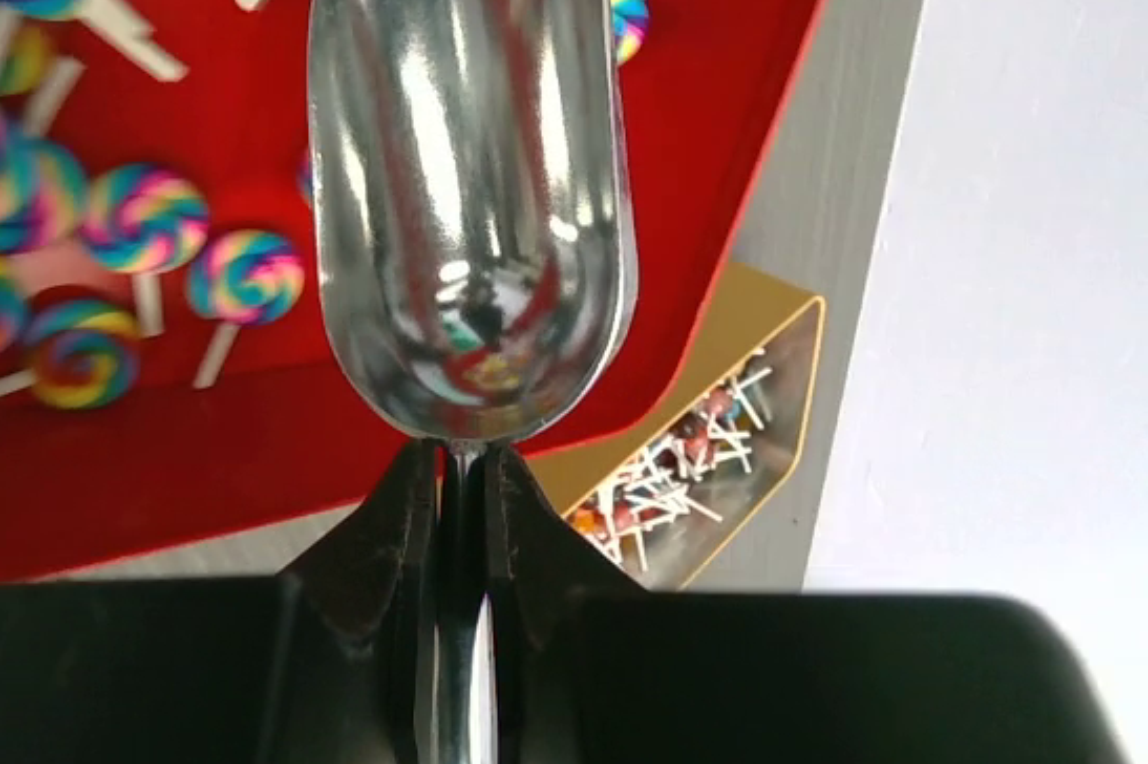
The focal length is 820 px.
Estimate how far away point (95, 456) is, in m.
0.18
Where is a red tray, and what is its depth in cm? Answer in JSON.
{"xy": [26, 490], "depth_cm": 16.3}
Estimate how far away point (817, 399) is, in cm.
54.1
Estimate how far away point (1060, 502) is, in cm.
48.8
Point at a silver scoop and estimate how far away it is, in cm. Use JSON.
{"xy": [464, 122], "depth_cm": 12.3}
